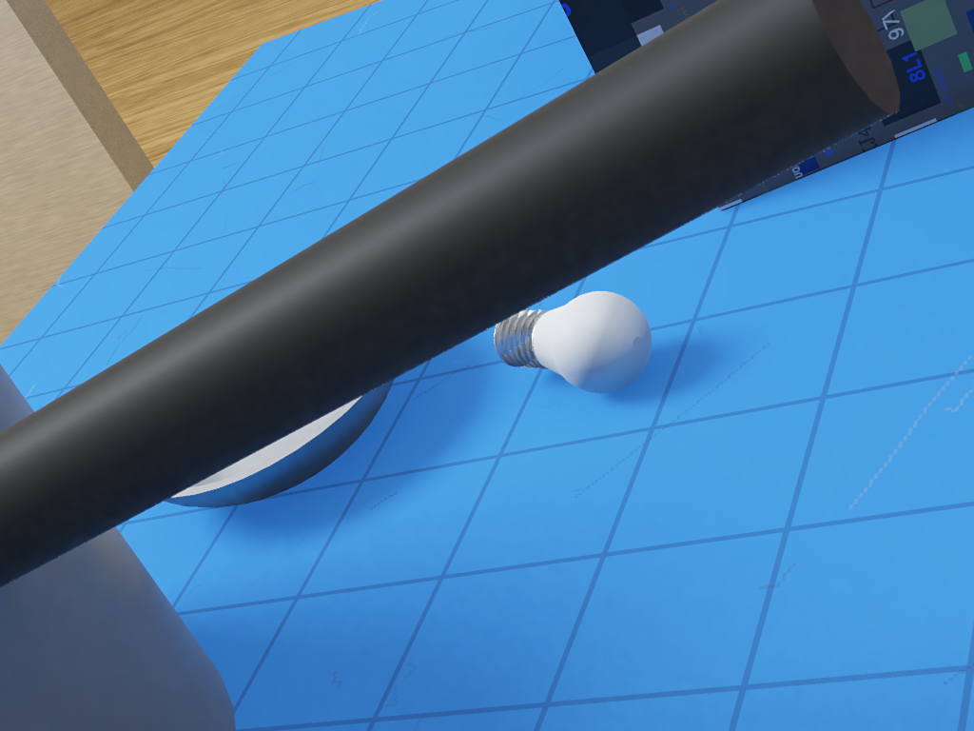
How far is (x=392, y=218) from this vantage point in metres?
0.22

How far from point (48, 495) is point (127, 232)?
403 mm

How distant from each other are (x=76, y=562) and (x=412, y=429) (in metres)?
0.12

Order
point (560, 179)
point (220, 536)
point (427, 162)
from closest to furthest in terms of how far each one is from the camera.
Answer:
point (560, 179), point (220, 536), point (427, 162)

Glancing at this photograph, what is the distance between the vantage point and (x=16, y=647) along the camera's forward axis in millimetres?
285

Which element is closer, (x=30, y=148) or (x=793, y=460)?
(x=793, y=460)

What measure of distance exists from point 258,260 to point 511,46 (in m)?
0.13

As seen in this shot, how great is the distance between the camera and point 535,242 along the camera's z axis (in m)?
0.21

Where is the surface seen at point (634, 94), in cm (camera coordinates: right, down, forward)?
(1.7, -3.2, 19.9)

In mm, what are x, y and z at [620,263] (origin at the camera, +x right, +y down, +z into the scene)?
(34, -26, 434)

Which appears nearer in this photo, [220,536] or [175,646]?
[175,646]

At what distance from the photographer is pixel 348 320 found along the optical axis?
0.730 feet

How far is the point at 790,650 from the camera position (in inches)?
11.41

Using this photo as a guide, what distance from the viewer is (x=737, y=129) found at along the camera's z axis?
0.636ft

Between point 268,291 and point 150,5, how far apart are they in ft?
12.68

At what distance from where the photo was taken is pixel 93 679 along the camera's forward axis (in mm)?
301

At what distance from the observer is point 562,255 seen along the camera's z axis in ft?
0.69

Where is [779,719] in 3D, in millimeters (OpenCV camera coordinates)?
(48, 58, 278)

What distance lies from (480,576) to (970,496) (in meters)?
0.10

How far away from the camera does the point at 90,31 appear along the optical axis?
13.133 feet

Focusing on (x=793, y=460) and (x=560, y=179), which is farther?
(x=793, y=460)

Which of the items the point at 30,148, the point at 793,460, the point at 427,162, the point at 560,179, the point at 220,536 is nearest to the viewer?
the point at 560,179
